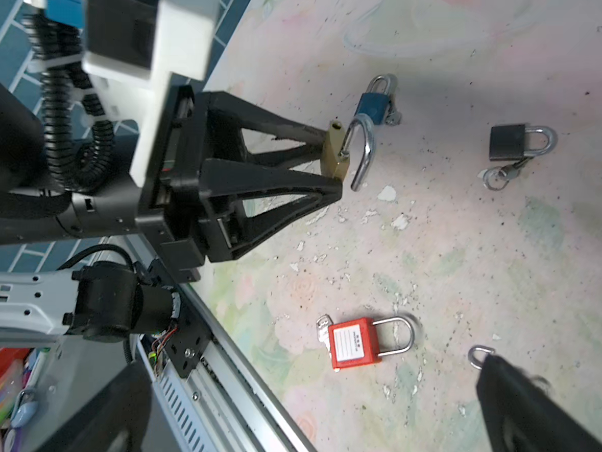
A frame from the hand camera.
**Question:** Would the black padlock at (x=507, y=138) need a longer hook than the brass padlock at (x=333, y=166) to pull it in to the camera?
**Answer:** yes

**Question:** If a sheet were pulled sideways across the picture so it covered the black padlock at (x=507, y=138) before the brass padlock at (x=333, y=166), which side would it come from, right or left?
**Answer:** right

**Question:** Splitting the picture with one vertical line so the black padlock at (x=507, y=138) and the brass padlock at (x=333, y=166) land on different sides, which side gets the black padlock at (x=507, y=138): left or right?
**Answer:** right

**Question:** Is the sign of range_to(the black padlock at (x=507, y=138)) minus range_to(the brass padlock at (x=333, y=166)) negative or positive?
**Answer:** positive

